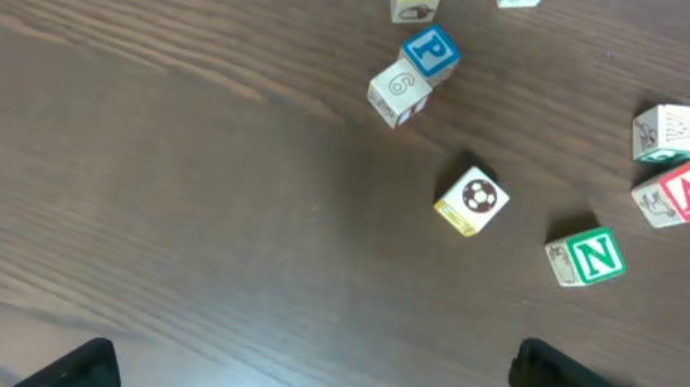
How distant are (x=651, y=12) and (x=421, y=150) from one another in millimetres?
204

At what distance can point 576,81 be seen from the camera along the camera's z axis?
361 mm

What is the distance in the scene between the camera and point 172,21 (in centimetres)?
36.2

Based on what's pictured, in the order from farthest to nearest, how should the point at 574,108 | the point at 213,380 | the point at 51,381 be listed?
the point at 574,108 → the point at 213,380 → the point at 51,381

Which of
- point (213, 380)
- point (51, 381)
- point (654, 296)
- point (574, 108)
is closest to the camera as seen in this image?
point (51, 381)

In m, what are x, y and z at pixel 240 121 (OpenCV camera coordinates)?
(-0.076, -0.052, 0.347)

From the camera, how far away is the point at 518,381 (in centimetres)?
9.2

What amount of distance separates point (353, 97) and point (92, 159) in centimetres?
19.4

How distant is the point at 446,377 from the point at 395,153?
0.500 feet

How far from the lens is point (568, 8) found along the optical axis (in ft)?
1.23

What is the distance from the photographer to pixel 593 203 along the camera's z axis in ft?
1.12

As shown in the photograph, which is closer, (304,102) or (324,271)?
(324,271)

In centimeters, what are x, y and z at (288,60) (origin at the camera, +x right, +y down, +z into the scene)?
(-4.3, -9.9, 35.8)

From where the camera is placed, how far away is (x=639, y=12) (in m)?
0.37

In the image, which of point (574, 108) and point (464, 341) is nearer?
point (464, 341)

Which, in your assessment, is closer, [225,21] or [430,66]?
[430,66]

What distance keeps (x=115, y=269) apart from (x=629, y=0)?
42.1 centimetres

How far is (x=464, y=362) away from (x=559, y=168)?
0.15 metres

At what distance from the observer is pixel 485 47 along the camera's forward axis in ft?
1.20

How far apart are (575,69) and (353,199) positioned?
0.616 feet

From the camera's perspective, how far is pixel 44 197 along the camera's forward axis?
33.1 centimetres

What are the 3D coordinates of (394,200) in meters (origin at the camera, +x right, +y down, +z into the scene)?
(0.033, 0.005, 0.338)

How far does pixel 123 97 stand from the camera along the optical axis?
34.8cm
